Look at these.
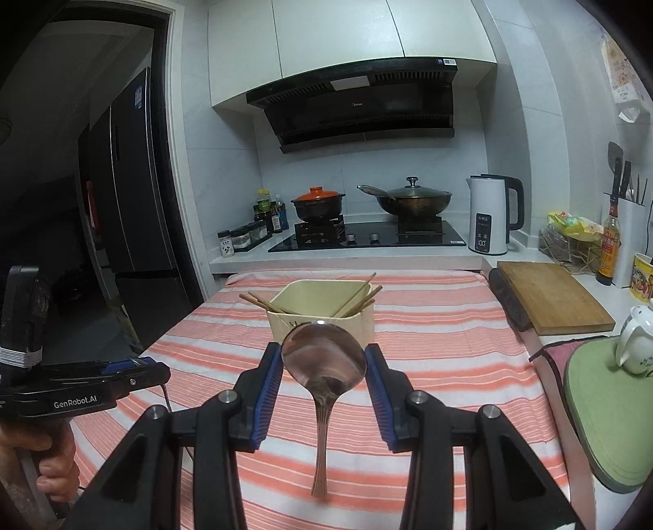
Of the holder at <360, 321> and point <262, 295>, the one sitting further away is point <262, 295>.
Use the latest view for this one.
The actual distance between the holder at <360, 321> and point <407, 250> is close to 50.7cm.
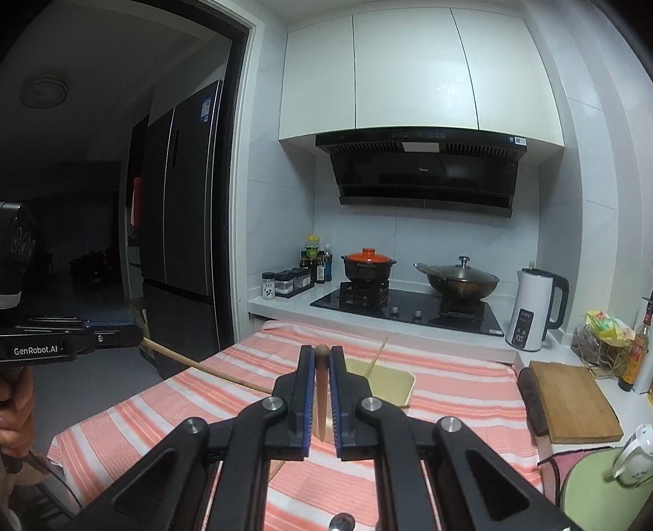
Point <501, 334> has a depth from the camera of 71.9cm.
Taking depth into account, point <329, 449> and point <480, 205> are 115.1cm apart.
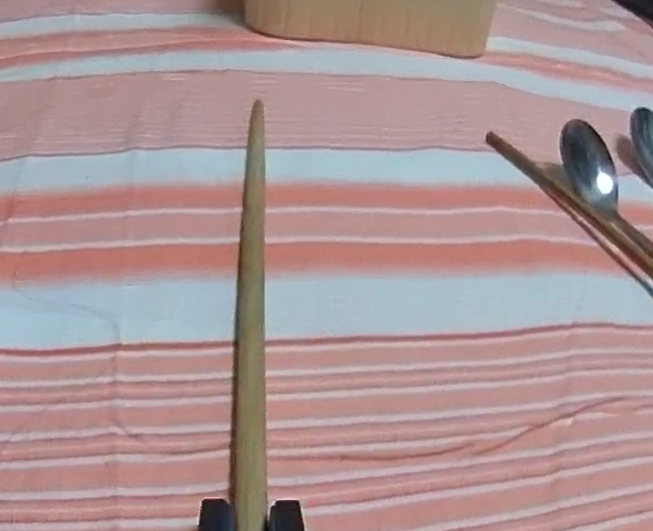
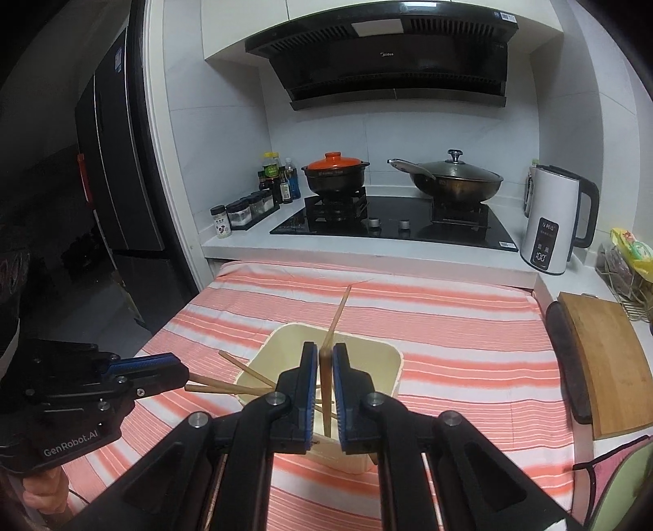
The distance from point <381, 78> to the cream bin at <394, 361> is 95.0cm.
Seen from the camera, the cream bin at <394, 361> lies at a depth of 26.5cm.
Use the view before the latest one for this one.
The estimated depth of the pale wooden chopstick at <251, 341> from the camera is 16.4cm.
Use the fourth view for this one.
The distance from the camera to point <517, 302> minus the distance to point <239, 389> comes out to 20.1cm.
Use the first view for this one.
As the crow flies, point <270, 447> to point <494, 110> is 134.6cm.
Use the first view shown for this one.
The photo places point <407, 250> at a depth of 78.4cm.
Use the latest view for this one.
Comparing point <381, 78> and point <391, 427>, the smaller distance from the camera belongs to point <391, 427>.
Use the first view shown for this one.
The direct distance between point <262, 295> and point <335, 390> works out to 66.7cm.
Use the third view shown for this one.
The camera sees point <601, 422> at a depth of 16.1cm.
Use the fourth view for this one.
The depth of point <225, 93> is 75.3cm.
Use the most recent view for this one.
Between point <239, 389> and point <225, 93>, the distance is 107.3cm.
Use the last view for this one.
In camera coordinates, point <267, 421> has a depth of 6.9cm.
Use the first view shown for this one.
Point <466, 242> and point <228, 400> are 91.2cm apart.
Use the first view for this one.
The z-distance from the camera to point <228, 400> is 7.8cm.
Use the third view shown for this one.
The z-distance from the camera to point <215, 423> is 14.3cm.
